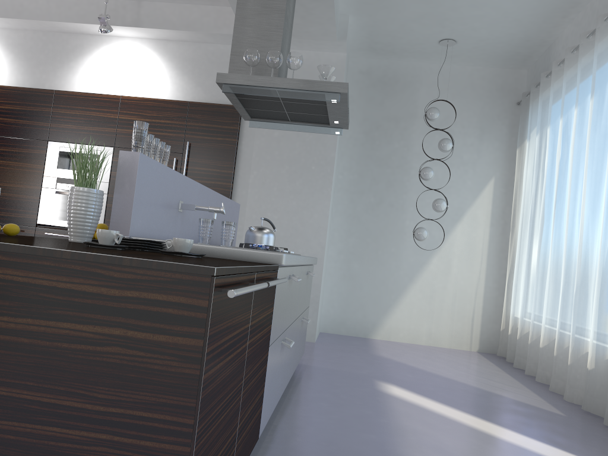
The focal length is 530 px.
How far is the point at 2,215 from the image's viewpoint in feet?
19.8

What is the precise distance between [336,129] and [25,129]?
3.85 meters

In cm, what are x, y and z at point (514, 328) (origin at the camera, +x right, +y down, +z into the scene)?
(227, 109, 569)

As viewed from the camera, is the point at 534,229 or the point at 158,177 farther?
the point at 534,229

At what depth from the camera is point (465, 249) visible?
644cm

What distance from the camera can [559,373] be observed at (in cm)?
439

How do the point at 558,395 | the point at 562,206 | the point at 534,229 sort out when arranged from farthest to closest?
the point at 534,229 > the point at 562,206 > the point at 558,395

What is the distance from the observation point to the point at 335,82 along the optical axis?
11.7 ft

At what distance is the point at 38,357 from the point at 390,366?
3.93 meters

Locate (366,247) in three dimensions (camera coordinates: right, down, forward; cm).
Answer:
(78, 25, 655)

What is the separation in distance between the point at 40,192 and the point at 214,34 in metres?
2.67

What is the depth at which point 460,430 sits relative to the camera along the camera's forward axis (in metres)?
3.06

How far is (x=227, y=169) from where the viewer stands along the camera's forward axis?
19.1ft

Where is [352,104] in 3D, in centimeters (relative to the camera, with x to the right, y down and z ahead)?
(62, -156, 669)

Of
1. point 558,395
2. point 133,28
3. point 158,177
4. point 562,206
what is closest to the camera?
point 158,177

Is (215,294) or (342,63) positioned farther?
(342,63)

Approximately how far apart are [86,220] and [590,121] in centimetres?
387

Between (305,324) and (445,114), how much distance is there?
3.63 meters

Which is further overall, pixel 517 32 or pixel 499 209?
pixel 499 209

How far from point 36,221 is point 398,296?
4.34 m

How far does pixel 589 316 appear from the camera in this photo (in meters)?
4.03

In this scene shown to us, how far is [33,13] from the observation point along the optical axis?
19.4ft

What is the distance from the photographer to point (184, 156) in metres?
5.88
